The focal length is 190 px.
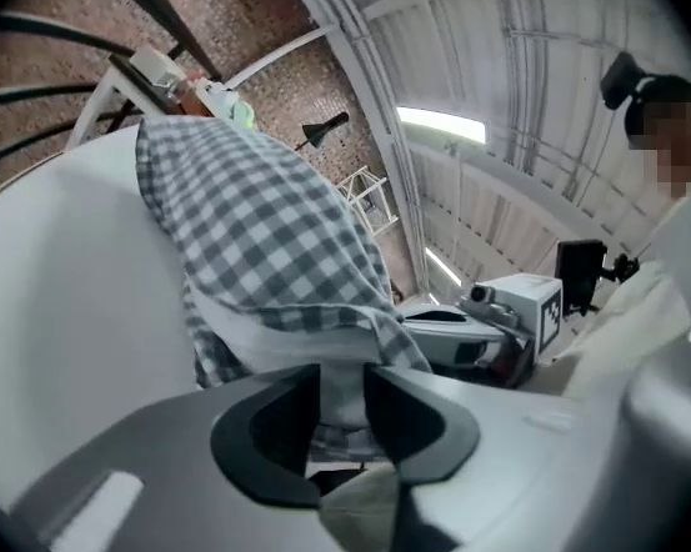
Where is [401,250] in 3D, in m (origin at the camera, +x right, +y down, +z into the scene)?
(1.638, -0.743, 5.380)

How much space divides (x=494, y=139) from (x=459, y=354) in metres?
2.686

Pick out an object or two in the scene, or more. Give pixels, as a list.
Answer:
- white inner pillow [269, 334]
- lifted checked hem [306, 320]

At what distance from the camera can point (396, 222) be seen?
4486 millimetres

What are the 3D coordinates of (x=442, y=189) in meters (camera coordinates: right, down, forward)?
(1.827, -1.611, 3.147)

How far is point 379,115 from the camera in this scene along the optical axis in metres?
2.488

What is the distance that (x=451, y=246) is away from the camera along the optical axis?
428.3cm

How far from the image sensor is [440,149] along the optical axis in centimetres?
215.1

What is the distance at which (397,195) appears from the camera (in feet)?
12.542

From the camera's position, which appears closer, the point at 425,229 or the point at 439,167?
the point at 439,167

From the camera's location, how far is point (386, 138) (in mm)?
2822

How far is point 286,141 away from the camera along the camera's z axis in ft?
7.487

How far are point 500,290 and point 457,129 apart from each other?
1999 mm

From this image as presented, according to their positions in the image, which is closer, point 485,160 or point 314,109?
point 485,160

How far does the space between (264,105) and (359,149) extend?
1.626 metres

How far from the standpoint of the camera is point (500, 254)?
2761mm

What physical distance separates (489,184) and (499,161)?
1.137 feet

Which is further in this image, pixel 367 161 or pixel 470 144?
pixel 367 161
